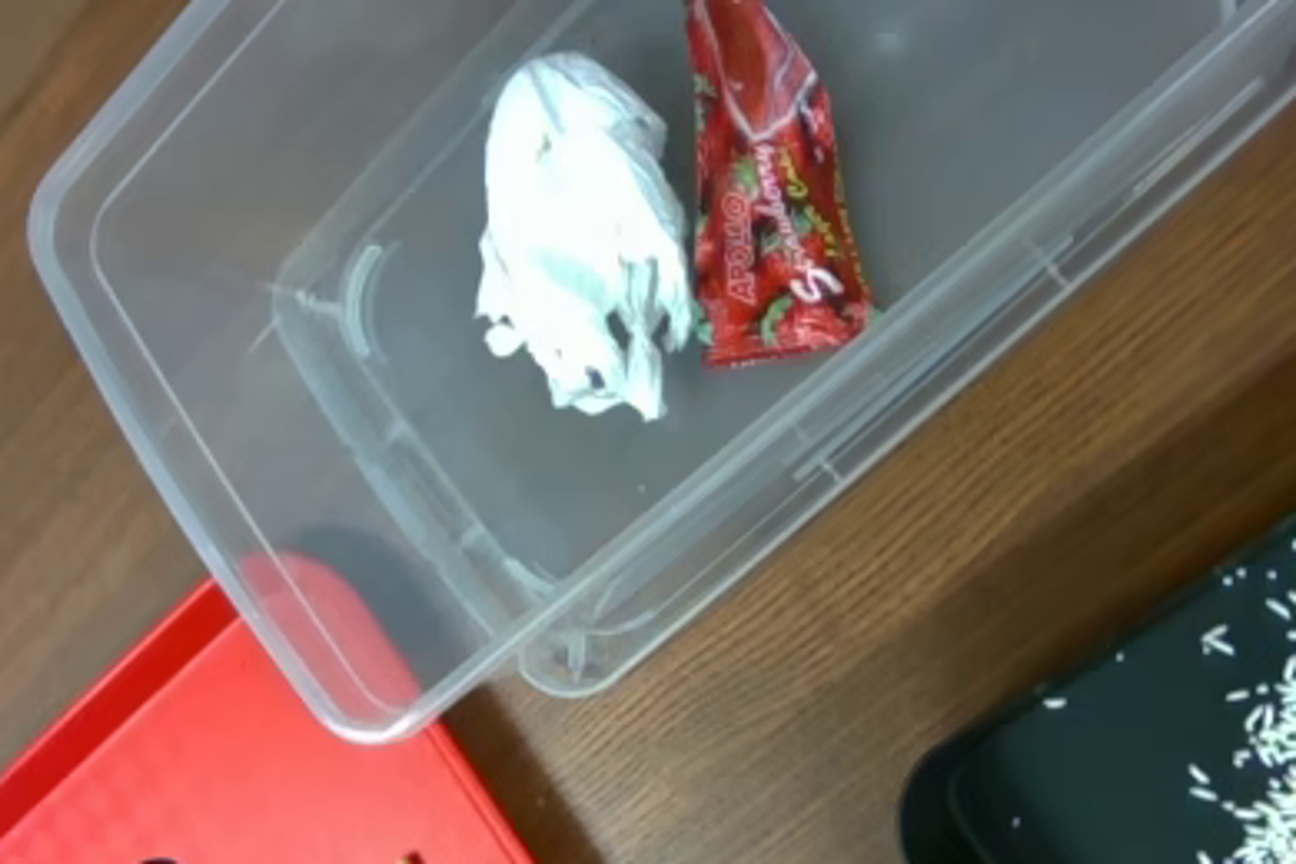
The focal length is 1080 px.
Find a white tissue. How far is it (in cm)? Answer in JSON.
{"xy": [583, 230], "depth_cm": 31.9}
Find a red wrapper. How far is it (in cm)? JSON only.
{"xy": [782, 287], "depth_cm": 31.1}
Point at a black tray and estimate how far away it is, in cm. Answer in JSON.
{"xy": [1055, 822], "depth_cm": 30.5}
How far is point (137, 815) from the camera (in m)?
0.402
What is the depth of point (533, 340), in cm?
33.2
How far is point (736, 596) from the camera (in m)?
0.337
